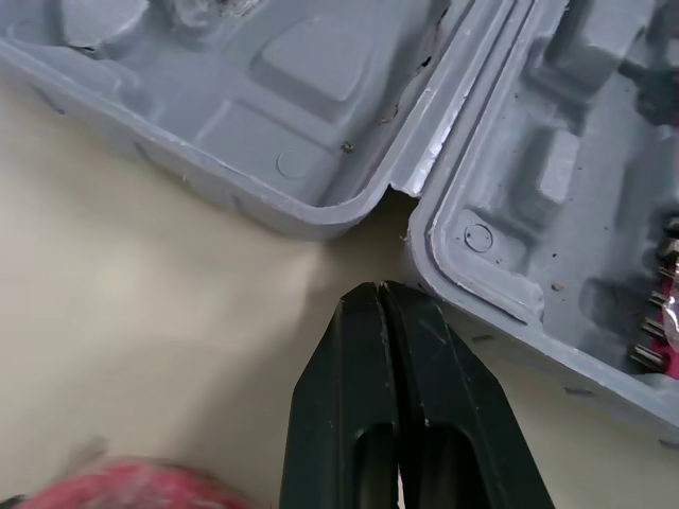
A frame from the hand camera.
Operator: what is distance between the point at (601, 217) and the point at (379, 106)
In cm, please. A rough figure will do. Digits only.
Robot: 7
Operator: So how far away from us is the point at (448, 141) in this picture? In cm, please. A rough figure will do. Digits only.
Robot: 9
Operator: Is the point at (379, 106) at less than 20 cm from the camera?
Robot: Yes.
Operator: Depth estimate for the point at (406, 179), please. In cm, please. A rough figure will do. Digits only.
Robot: 9
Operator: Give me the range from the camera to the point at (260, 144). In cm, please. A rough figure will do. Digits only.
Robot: 11
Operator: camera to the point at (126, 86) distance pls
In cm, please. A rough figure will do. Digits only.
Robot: 10
